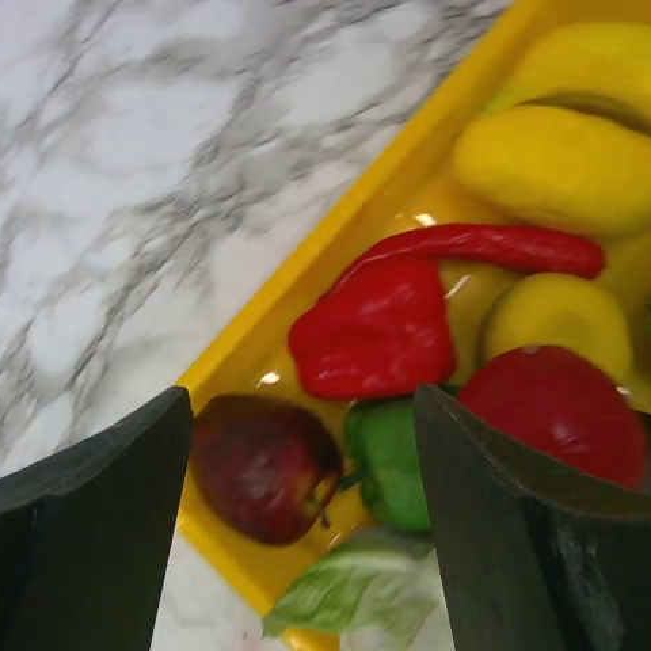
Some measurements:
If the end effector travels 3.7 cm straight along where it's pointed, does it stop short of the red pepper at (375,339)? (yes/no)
Yes.
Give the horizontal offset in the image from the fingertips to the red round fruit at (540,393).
It's 8.7 cm right.
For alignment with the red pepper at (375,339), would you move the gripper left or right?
right
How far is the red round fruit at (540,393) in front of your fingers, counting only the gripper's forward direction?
Approx. 2.6 cm.
